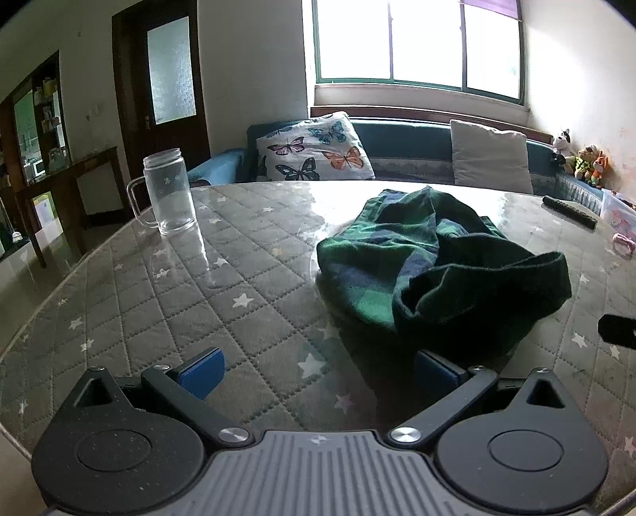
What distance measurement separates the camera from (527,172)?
1570 mm

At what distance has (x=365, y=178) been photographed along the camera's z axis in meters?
1.657

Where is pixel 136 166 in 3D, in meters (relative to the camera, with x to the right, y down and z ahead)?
(-1.698, -1.034, 2.191)

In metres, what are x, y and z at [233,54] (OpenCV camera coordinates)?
(-0.627, -1.609, 1.589)

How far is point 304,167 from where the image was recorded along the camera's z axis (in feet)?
5.152

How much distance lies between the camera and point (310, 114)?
2.040m

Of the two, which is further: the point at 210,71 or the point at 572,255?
the point at 210,71

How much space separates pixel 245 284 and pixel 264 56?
203.1 cm

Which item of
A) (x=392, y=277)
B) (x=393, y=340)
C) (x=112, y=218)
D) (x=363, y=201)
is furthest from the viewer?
(x=112, y=218)

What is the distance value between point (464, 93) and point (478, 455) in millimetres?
2944

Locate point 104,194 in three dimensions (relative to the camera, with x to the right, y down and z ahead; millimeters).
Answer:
(-2133, -834, 2251)

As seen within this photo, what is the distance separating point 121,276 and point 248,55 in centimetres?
200.6

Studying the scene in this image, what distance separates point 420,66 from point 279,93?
1407 millimetres

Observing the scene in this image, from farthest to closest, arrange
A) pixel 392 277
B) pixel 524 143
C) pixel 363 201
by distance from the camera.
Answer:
pixel 524 143, pixel 363 201, pixel 392 277

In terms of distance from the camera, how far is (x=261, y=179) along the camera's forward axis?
65.62 inches

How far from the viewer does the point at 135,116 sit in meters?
1.991

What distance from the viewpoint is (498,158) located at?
158.9 centimetres

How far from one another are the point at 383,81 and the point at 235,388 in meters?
2.835

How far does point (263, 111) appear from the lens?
1.852 metres

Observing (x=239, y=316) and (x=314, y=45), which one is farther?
(x=314, y=45)

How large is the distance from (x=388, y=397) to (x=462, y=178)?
1872 mm

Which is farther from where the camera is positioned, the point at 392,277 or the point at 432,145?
the point at 432,145

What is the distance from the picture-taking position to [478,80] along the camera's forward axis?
2.052m
